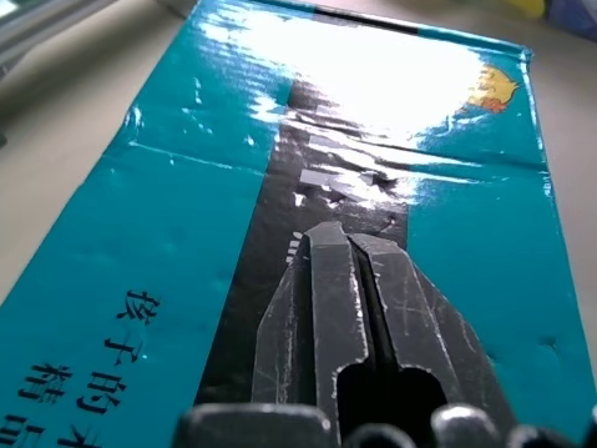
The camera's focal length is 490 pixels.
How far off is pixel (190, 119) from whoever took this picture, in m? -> 0.159 m
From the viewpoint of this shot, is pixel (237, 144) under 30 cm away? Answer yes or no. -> Yes
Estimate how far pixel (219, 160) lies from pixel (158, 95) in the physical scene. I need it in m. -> 0.036 m
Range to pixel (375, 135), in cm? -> 15.7 cm
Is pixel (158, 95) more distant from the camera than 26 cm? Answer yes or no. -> No
